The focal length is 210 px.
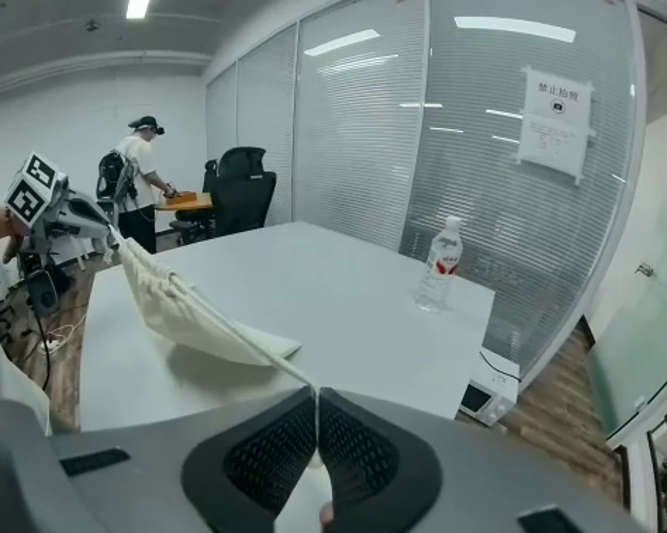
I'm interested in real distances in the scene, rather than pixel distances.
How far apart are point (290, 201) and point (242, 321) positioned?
1.692 metres

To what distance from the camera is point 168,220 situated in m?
2.853

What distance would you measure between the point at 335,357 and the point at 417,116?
51.74 inches

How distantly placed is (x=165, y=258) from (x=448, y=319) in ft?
2.949

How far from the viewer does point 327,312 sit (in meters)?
0.448

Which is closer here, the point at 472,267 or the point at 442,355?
the point at 442,355

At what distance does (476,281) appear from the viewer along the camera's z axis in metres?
1.086

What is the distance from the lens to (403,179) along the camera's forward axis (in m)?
1.222

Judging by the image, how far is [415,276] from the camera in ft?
2.182

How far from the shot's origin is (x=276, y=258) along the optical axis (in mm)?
695

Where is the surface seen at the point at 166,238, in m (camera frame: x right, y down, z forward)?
(-2.634, -0.502, 2.844)

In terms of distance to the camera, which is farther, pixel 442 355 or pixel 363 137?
pixel 363 137

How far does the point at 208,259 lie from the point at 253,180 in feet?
2.245

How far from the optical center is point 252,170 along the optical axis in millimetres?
1115

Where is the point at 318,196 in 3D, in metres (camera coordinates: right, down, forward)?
(-0.116, -0.571, 1.693)

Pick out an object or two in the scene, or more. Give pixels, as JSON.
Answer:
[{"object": "bag", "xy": [182, 314]}]

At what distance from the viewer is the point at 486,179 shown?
92.7 centimetres

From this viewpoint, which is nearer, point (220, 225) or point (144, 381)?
point (144, 381)
